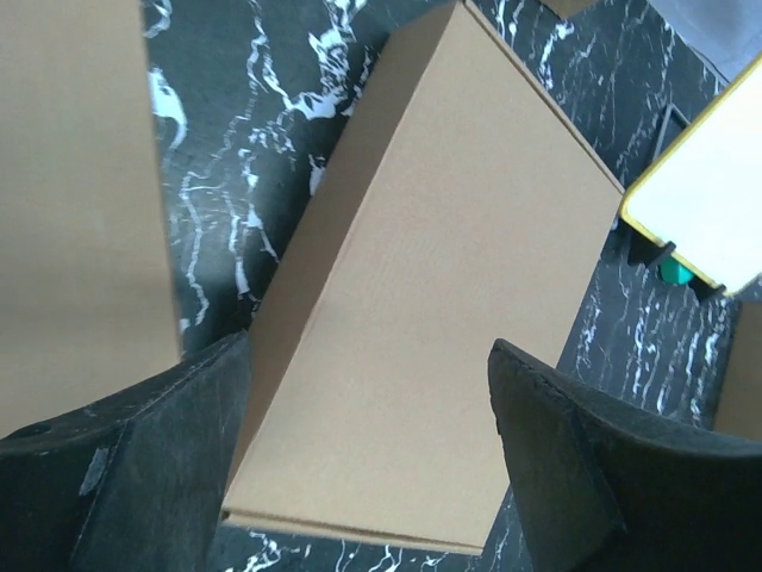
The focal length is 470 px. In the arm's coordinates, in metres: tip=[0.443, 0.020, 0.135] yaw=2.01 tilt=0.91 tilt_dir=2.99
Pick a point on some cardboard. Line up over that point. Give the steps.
Cardboard: at (88, 322)
Going straight down, the gripper lands at: (239, 296)
Gap right in the picture ~ -0.071 m
Gap up in the picture ~ 0.001 m
Picture right, in the arm's axes = (cos(yaw), sin(yaw)) = (cos(2.01), sin(2.01)) = (-0.425, 0.905)
Picture up, in the arm's axes = (-sin(yaw), cos(yaw)) = (-0.905, -0.425)
Move = gap right * picture right + gap up * picture up = -0.071 * (-0.425, 0.905) + 0.001 * (-0.905, -0.425) = (0.029, -0.065) m
New position = tip + move = (0.443, 0.020) + (0.029, -0.065) = (0.472, -0.045) m
Length of the move = sqrt(0.029**2 + (-0.065)**2) = 0.071 m
Lined up before moving (within 0.02 m)? 0.071 >= 0.02, so no
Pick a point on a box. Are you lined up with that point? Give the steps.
Box: at (456, 223)
Going straight down, the gripper lands at: (239, 296)
Gap right in the picture ~ 0.091 m
Gap up in the picture ~ 0.038 m
Picture right, in the arm's axes = (cos(yaw), sin(yaw)) = (cos(2.01), sin(2.01)) = (-0.425, 0.905)
Picture up, in the arm's axes = (-sin(yaw), cos(yaw)) = (-0.905, -0.425)
Move = gap right * picture right + gap up * picture up = 0.091 * (-0.425, 0.905) + 0.038 * (-0.905, -0.425) = (-0.073, 0.066) m
New position = tip + move = (0.443, 0.020) + (-0.073, 0.066) = (0.370, 0.086) m
Length of the move = sqrt((-0.073)**2 + 0.066**2) = 0.098 m
Lined up (within 0.02 m)? 0.098 >= 0.02, so no
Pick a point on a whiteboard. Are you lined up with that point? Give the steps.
Whiteboard: at (697, 201)
Going straight down, the gripper lands at: (239, 296)
Gap right in the picture ~ 0.387 m
Gap up in the picture ~ 0.054 m
Picture right, in the arm's axes = (cos(yaw), sin(yaw)) = (cos(2.01), sin(2.01)) = (-0.425, 0.905)
Picture up, in the arm's axes = (-sin(yaw), cos(yaw)) = (-0.905, -0.425)
Move = gap right * picture right + gap up * picture up = 0.387 * (-0.425, 0.905) + 0.054 * (-0.905, -0.425) = (-0.213, 0.327) m
New position = tip + move = (0.443, 0.020) + (-0.213, 0.327) = (0.230, 0.347) m
Length of the move = sqrt((-0.213)**2 + 0.327**2) = 0.390 m
Lined up (within 0.02 m)? 0.390 >= 0.02, so no
